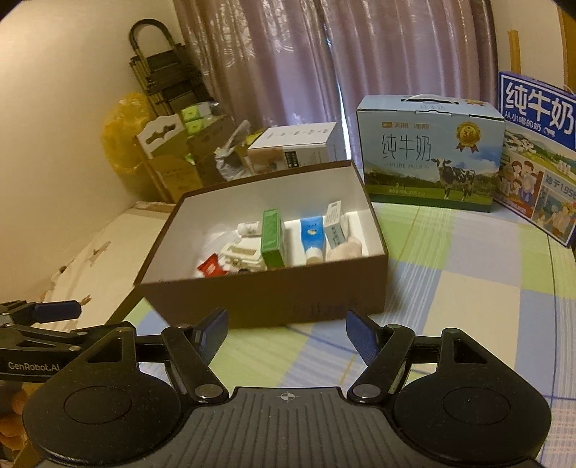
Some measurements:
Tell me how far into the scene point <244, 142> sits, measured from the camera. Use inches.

46.6 inches

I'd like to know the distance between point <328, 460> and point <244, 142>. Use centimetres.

128.4 centimetres

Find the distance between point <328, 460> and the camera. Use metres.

0.037 metres

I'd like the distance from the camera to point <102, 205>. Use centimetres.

140.6 centimetres

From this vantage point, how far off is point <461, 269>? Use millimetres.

370 millimetres

